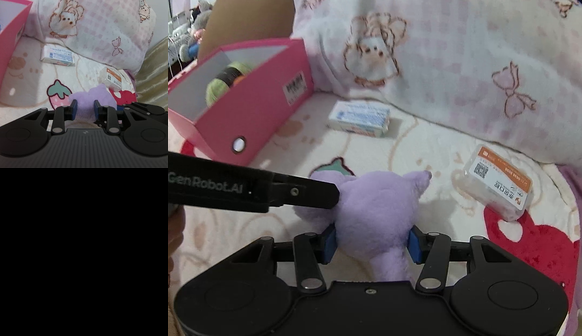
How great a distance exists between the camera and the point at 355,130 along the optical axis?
0.254 metres

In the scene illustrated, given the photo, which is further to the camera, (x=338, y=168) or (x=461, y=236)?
(x=338, y=168)

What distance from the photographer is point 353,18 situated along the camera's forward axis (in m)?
0.234

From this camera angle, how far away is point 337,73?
10.99 inches

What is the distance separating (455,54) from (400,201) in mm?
210

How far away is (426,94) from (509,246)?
21.2 centimetres

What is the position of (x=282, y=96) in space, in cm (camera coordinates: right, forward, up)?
(-13.0, 25.2, 10.3)

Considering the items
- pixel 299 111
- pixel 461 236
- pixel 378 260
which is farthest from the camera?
pixel 299 111

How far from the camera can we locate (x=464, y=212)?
19.5 cm

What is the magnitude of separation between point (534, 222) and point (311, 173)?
0.275m

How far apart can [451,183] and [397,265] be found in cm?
13.3

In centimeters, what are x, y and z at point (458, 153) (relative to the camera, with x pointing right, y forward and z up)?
(10.5, 23.9, 1.9)

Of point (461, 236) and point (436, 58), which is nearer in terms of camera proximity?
point (461, 236)

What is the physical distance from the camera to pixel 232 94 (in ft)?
0.566

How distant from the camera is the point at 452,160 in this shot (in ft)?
0.761

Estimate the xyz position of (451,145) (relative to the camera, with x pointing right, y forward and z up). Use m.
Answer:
(0.098, 0.245, 0.029)

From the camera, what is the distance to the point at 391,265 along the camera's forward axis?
0.111 m

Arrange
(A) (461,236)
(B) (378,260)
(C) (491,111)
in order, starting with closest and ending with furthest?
(B) (378,260) → (A) (461,236) → (C) (491,111)

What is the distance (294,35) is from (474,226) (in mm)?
388

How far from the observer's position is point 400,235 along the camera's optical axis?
115mm

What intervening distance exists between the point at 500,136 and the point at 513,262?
22.5 centimetres

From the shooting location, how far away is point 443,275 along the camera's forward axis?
0.196ft
